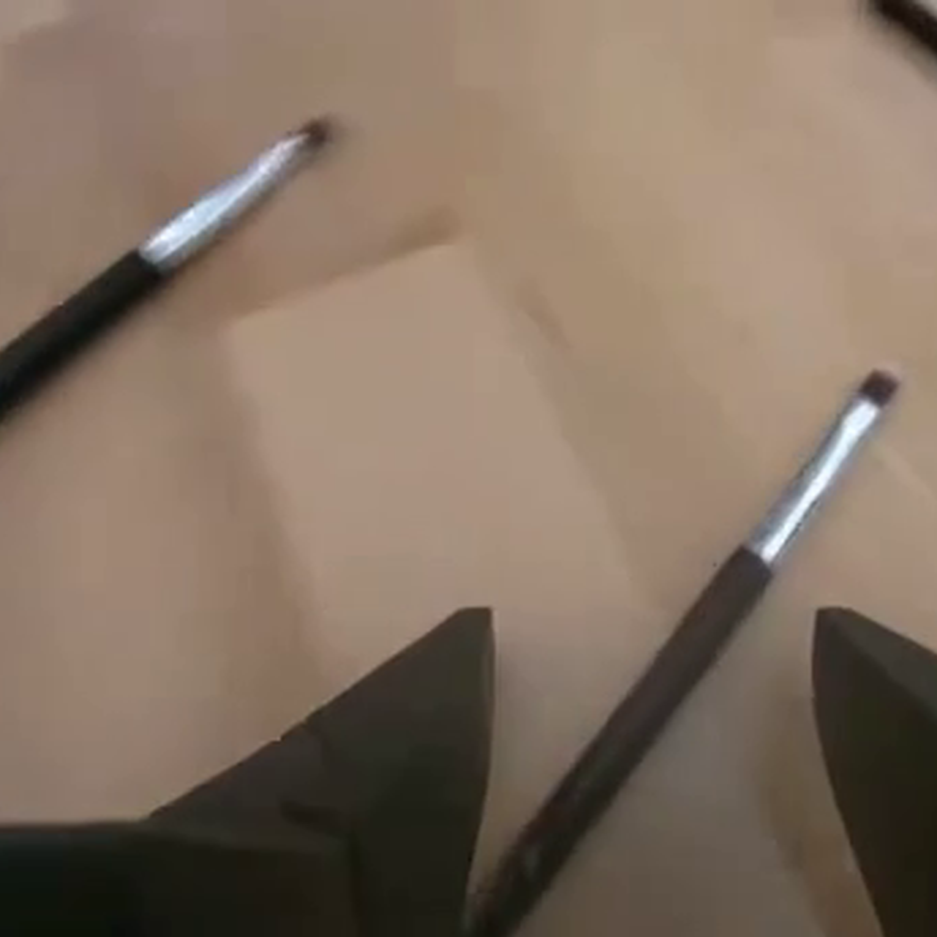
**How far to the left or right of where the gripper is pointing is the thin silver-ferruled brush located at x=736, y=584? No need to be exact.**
right 1 cm

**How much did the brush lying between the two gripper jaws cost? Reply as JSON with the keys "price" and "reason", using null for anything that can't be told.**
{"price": null, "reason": "The photo shows no price, so the cost of the brush can't be told."}

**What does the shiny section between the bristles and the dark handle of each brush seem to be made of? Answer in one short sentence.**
It seems to be made of silver-coloured metal.

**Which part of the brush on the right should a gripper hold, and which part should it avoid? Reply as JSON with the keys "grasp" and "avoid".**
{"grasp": "the dark handle, closing gently across its narrow width", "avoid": "the bristles at the tip, which could be bent or soiled"}

